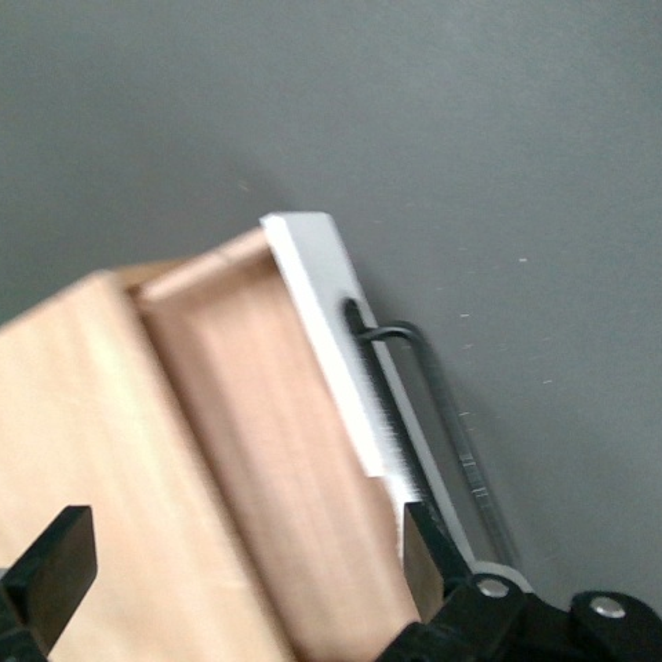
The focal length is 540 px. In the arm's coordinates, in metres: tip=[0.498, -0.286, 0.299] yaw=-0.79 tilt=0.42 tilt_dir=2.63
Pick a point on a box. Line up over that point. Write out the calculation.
Box: at (46, 415)
Going straight down, the gripper lands at: (354, 417)
Offset right in the image ≈ -0.191 m
Offset up in the image ≈ -0.016 m
Image right, in the arm's axes = (cos(yaw), sin(yaw)) = (cos(-0.79), sin(-0.79)) = (0.704, -0.710)
Image up, in the arm's axes = (-sin(yaw), cos(yaw)) = (0.710, 0.704)
Move = offset right × image right + offset up × image up = -0.191 × (0.704, -0.710) + (-0.016) × (0.710, 0.704) = (-0.146, 0.124) m
Goal = tip + move = (0.498, -0.286) + (-0.146, 0.124) = (0.352, -0.162) m
Distance to move = √((-0.146)² + 0.124²) = 0.192 m
Lined up before moving (within 0.02 m)? 0.192 ≥ 0.02, so no
